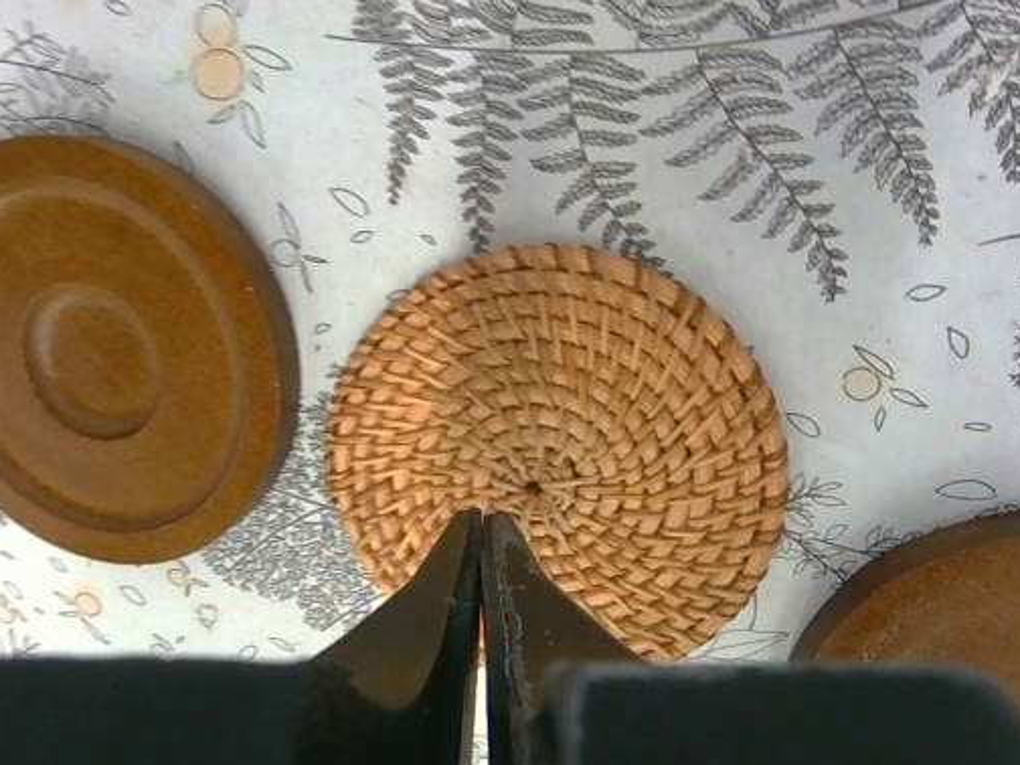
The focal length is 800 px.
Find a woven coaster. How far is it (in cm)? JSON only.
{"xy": [549, 383], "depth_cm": 17.4}
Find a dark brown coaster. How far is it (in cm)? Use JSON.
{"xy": [100, 343], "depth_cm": 20.0}
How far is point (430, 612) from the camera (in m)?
0.093
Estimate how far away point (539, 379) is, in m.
0.174
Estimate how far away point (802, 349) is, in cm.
16.5
